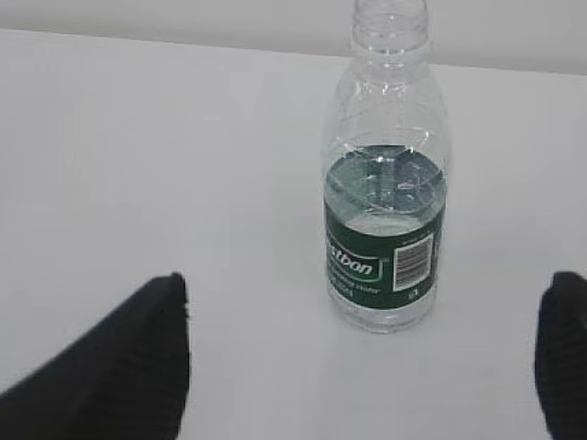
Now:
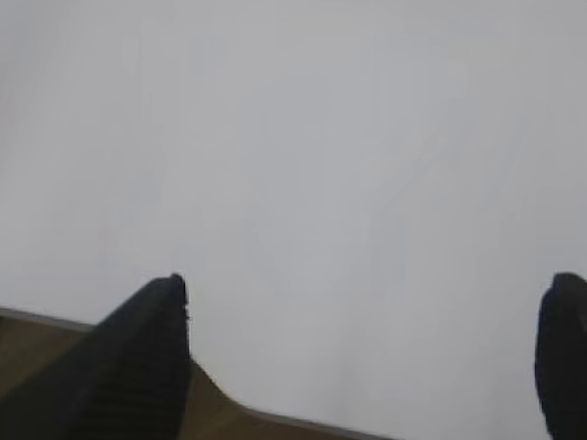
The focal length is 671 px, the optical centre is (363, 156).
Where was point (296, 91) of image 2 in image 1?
out of view
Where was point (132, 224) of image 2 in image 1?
out of view
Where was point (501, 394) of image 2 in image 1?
out of view
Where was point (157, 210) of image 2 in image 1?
out of view
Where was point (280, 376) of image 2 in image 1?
out of view
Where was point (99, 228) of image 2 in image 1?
out of view
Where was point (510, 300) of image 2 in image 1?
out of view
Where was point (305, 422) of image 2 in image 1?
out of view
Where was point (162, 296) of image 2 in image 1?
on the gripper
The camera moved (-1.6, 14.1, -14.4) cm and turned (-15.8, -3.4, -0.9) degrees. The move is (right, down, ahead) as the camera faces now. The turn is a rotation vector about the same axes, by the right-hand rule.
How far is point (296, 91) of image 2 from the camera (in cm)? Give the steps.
In image 1: out of view, so can't triangulate
Depth ≈ 44.0 cm
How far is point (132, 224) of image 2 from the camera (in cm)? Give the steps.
In image 1: out of view, so can't triangulate
Depth ≈ 39.0 cm
